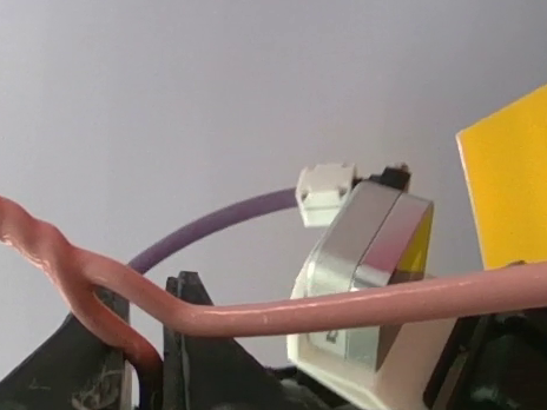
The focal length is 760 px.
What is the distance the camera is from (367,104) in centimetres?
92.8

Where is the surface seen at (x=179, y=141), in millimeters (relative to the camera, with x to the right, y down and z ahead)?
(-114, -75, 901)

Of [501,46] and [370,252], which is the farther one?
[501,46]

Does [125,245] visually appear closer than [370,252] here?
No

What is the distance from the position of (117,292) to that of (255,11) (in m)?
0.834

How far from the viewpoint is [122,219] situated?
2.934 feet

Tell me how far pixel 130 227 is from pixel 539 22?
54.4 cm

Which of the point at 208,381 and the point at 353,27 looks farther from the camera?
the point at 353,27

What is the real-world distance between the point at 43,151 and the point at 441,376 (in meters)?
0.726

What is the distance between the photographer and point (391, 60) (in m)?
0.931

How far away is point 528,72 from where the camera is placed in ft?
3.120

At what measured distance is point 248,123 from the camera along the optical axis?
0.911 m

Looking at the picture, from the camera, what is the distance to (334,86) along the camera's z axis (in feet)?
3.029

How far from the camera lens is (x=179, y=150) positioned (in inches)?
35.49

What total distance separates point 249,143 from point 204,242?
13.0 centimetres

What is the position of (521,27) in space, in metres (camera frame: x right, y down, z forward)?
(0.290, -0.212, 0.950)

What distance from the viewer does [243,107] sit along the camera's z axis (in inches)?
35.84

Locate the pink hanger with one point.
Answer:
[475,284]
